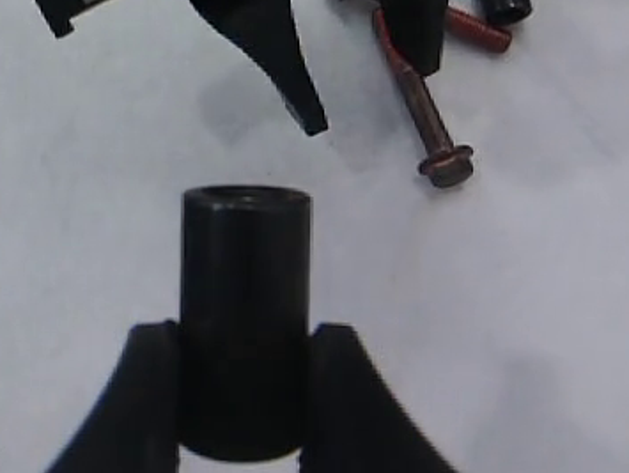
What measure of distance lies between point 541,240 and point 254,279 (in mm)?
241

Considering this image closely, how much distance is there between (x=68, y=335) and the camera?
31.0 cm

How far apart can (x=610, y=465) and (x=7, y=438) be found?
203 millimetres

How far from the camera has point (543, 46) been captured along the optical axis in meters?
0.349

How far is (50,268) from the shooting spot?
314mm

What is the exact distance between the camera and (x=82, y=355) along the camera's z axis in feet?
1.013

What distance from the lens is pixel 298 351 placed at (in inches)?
4.51

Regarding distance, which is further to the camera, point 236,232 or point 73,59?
point 73,59

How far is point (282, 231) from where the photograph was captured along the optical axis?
0.364ft

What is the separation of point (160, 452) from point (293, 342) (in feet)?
0.093

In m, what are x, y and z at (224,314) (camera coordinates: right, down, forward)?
(-0.011, 0.010, 0.110)

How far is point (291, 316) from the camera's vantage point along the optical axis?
0.114 m

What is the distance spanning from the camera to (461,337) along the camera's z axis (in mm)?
323

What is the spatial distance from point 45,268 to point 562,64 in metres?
0.213

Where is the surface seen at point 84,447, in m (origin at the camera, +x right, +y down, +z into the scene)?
(-0.023, 0.021, 0.089)

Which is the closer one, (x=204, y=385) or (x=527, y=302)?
(x=204, y=385)

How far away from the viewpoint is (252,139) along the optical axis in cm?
33.1

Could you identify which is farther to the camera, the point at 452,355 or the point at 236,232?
the point at 452,355

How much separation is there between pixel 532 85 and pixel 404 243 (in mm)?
82

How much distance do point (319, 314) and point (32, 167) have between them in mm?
119

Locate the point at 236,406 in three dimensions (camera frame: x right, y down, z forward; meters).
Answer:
(-0.010, 0.021, 0.111)
